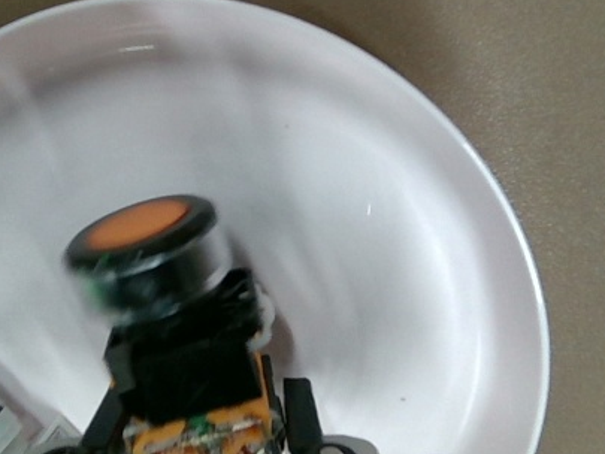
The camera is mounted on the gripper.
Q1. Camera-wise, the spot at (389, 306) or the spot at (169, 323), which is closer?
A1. The spot at (169, 323)

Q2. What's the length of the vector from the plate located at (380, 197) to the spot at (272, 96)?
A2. About 37mm

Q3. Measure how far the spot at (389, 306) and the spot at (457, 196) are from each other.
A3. About 36mm

